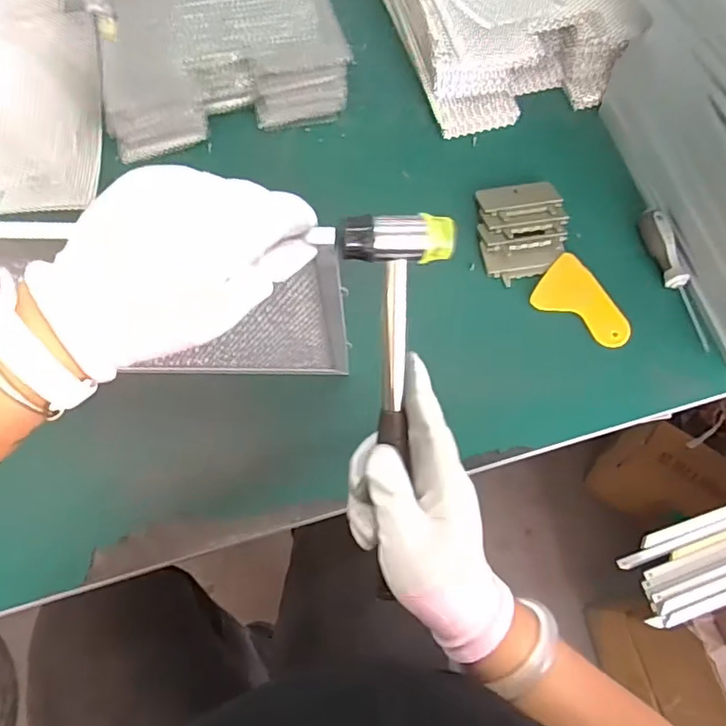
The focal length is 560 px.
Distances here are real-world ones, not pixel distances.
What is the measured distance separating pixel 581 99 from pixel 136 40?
51.6 centimetres

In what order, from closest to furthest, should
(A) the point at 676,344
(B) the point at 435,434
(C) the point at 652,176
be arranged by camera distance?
(B) the point at 435,434 < (A) the point at 676,344 < (C) the point at 652,176

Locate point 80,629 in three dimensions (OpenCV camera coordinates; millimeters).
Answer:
(-302, 285, 599)

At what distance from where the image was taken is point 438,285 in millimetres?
600

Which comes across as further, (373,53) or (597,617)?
(597,617)

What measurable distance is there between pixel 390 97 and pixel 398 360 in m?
0.465

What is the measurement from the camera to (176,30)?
0.630 m

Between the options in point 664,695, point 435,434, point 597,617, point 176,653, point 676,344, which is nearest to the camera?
point 435,434

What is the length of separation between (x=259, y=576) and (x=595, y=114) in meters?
1.001

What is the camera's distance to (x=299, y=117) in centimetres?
64.4

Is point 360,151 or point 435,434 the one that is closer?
point 435,434

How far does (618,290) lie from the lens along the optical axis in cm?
56.8

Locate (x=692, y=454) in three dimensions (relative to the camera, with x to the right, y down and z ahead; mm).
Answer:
(597, 166, 1017)

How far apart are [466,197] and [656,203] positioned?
201 mm

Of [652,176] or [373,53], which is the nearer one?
[652,176]

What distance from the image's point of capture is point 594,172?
629mm

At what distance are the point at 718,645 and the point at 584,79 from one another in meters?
0.810

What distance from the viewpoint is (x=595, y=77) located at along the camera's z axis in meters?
0.639

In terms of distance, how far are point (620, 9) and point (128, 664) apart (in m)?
0.857

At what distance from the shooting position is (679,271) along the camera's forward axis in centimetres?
56.0

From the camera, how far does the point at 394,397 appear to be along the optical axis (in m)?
0.331

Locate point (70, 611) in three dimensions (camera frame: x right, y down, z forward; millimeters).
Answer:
(-317, 269, 609)

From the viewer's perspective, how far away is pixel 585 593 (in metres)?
1.163
